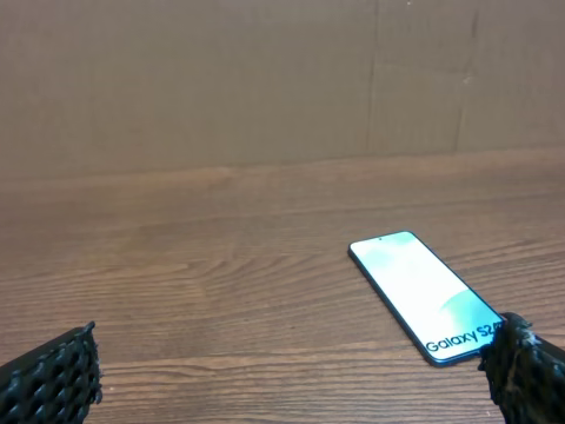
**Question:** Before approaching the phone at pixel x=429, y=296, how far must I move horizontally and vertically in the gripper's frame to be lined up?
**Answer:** Right 12.7 centimetres; down 13.8 centimetres

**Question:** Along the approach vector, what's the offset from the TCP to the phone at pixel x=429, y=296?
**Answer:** 19.5 centimetres

